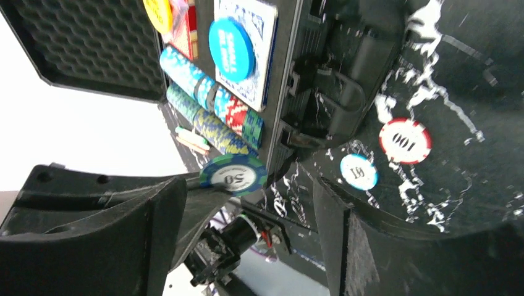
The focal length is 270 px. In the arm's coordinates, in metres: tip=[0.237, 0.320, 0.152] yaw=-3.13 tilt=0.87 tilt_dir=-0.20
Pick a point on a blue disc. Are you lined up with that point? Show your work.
Blue disc: pixel (230, 42)
Going straight down, the gripper lands at: (358, 112)
Error right in the picture ~ -0.091 m
Error up in the picture ~ 0.039 m
Picture right, in the arm's axes = (cos(yaw), sin(yaw)) = (cos(-3.13), sin(-3.13)) = (-1.000, -0.012)
Picture up, in the arm's axes = (-sin(yaw), cos(yaw)) = (0.012, -1.000)
Move = error right * picture right + error up * picture up = -0.091 * (-1.000, -0.012) + 0.039 * (0.012, -1.000) = (0.091, -0.038) m
Target = tip + move = (0.237, 0.320) + (0.091, -0.038) = (0.328, 0.282) m
Distance to move = sqrt(0.091**2 + (-0.038)**2) = 0.099 m
Lined up (within 0.02 m)? 0.099 >= 0.02, so no
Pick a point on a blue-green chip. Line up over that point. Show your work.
Blue-green chip: pixel (235, 172)
Going straight down, the gripper lands at: (358, 112)
Error right in the picture ~ -0.011 m
Error up in the picture ~ -0.002 m
Picture right, in the arm's axes = (cos(yaw), sin(yaw)) = (cos(-3.13), sin(-3.13)) = (-1.000, -0.012)
Picture up, in the arm's axes = (-sin(yaw), cos(yaw)) = (0.012, -1.000)
Move = error right * picture right + error up * picture up = -0.011 * (-1.000, -0.012) + (-0.002) * (0.012, -1.000) = (0.011, 0.002) m
Target = tip + move = (0.237, 0.320) + (0.011, 0.002) = (0.248, 0.322) m
Distance to move = sqrt(0.011**2 + 0.002**2) = 0.011 m
Already lined up (within 0.02 m)? 0.011 < 0.02, so yes
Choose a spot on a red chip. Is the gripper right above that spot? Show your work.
Red chip: pixel (405, 138)
Going straight down, the gripper lands at: (358, 112)
Error right in the picture ~ 0.033 m
Error up in the picture ~ -0.020 m
Picture right, in the arm's axes = (cos(yaw), sin(yaw)) = (cos(-3.13), sin(-3.13)) = (-1.000, -0.012)
Picture up, in the arm's axes = (-sin(yaw), cos(yaw)) = (0.012, -1.000)
Move = error right * picture right + error up * picture up = 0.033 * (-1.000, -0.012) + (-0.020) * (0.012, -1.000) = (-0.033, 0.020) m
Target = tip + move = (0.237, 0.320) + (-0.033, 0.020) = (0.204, 0.340) m
Distance to move = sqrt((-0.033)**2 + 0.020**2) = 0.039 m
Lined up (within 0.02 m)? 0.039 >= 0.02, so no
